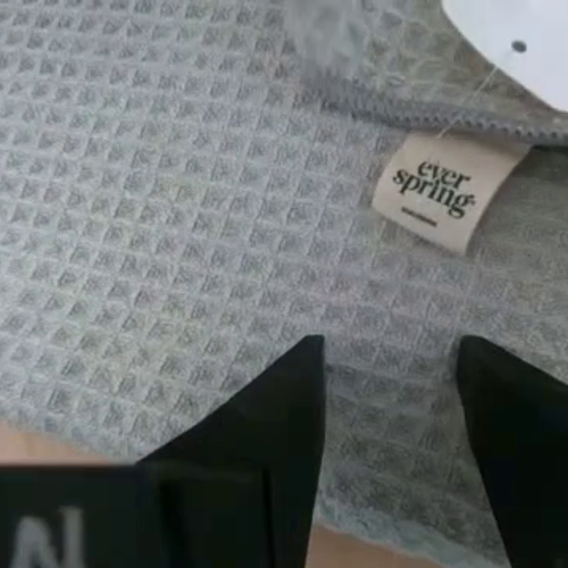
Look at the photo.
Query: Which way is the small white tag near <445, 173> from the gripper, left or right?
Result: right
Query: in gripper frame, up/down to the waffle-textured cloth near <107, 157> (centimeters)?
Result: up 4.1
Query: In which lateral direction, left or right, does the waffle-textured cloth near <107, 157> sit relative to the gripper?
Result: left
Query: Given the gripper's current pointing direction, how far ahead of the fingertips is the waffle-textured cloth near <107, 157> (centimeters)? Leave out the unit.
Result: 3.6
